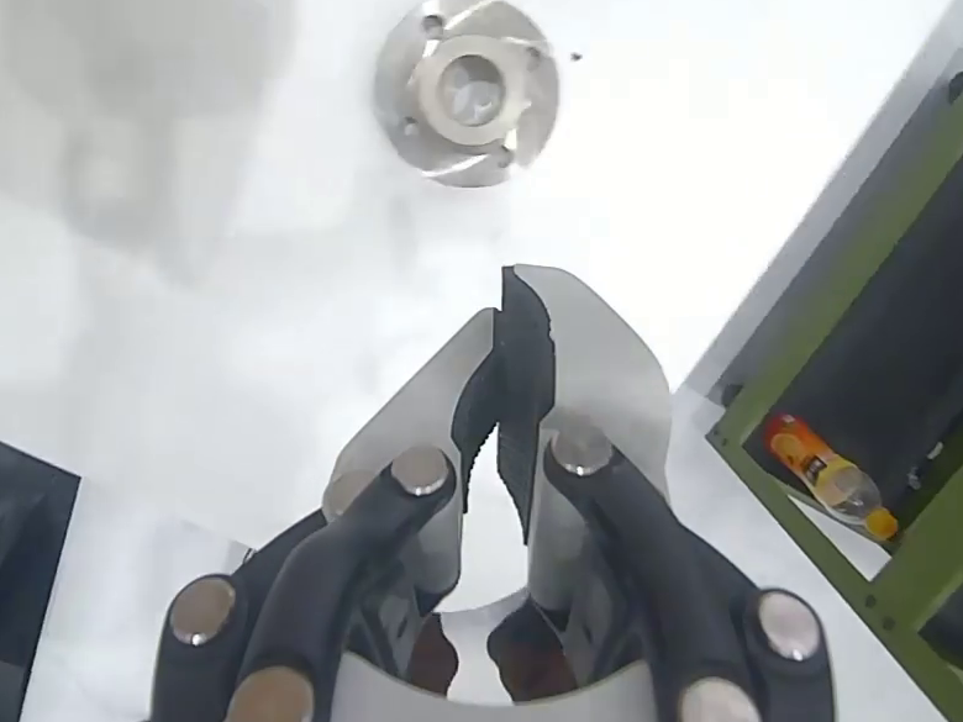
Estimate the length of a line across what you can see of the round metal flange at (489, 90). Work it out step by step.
True size ≈ 5.6 cm
Edges: (375, 80), (557, 97)
Size in the image = √((557 − 375)² + (97 − 80)²) = 183 px
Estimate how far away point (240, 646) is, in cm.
6.8
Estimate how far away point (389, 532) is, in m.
0.079
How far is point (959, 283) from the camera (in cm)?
80.7
